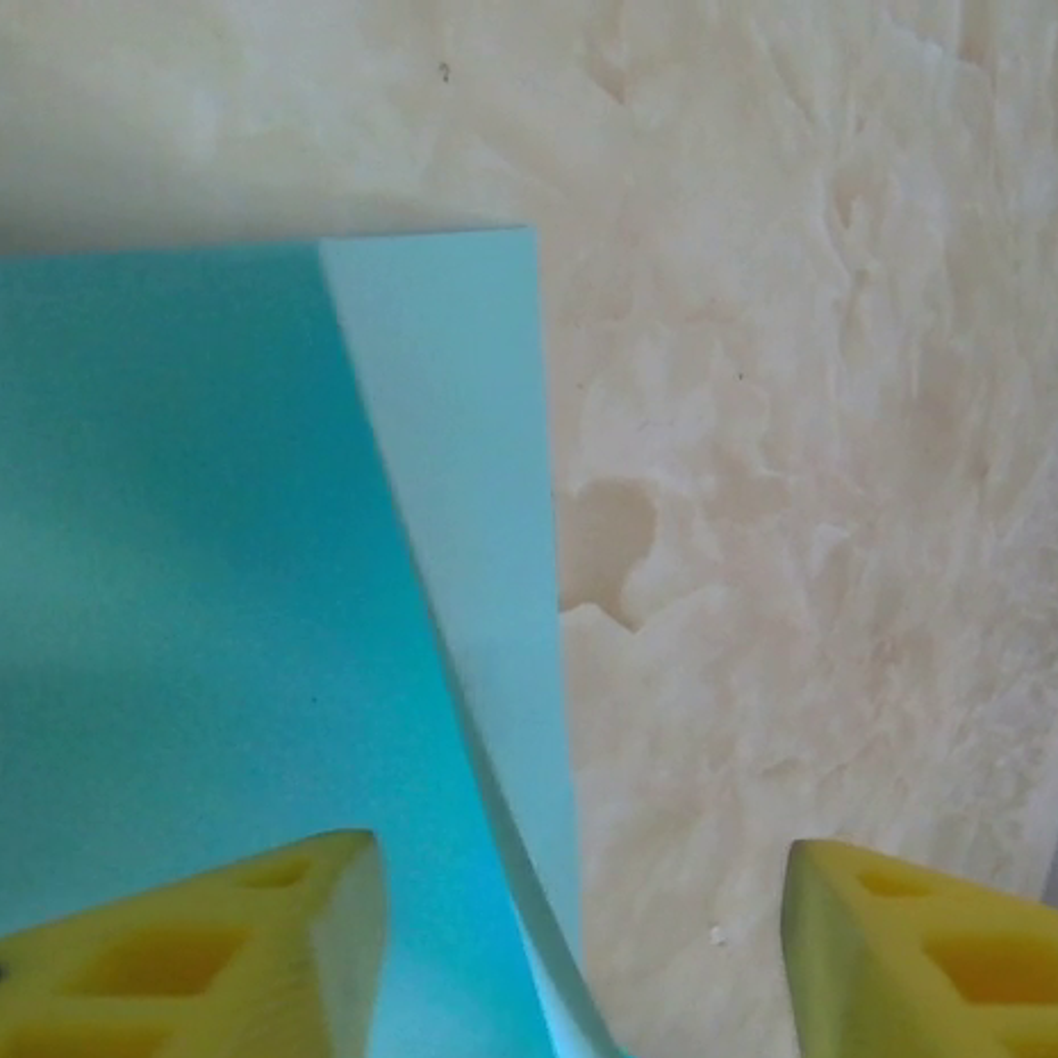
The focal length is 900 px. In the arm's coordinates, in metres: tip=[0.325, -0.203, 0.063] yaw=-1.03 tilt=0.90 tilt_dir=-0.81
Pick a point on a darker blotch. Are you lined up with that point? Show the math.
Darker blotch: pixel (604, 549)
Spot straight below the gripper: (315, 740)
Offset right in the image ≈ 0.064 m
Offset up in the image ≈ 0.013 m
Image right, in the arm's axes = (cos(yaw), sin(yaw)) = (cos(-1.03), sin(-1.03)) = (0.515, -0.857)
Image up, in the arm's axes = (-sin(yaw), cos(yaw)) = (0.857, 0.515)
Move = offset right × image right + offset up × image up = 0.064 × (0.515, -0.857) + 0.013 × (0.857, 0.515) = (0.044, -0.048) m
New position = tip + move = (0.325, -0.203) + (0.044, -0.048) = (0.369, -0.251) m
Distance to move = √(0.044² + (-0.048)²) = 0.065 m
Lined up (within 0.02 m)? 0.065 ≥ 0.02, so no
